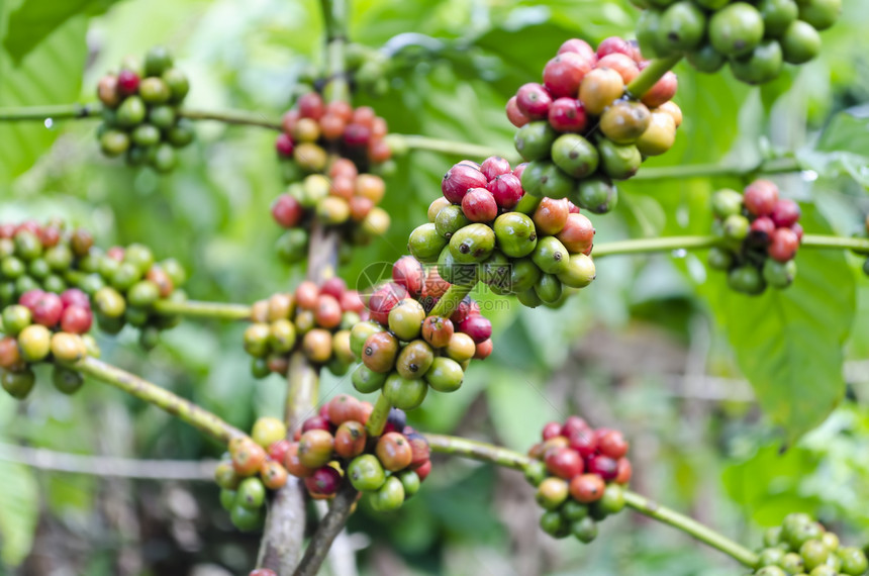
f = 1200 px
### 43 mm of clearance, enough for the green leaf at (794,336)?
Nope.

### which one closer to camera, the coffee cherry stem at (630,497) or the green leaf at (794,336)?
The coffee cherry stem.

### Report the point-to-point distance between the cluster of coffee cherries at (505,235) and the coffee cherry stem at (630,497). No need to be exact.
172 mm.

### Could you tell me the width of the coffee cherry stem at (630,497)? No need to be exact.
5 mm.

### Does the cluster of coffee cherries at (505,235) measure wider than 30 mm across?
Yep.

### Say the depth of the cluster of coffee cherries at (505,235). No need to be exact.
364 mm.

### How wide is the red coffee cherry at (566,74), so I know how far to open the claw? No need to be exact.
13 mm.

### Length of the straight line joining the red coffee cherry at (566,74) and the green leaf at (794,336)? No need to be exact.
275 mm.

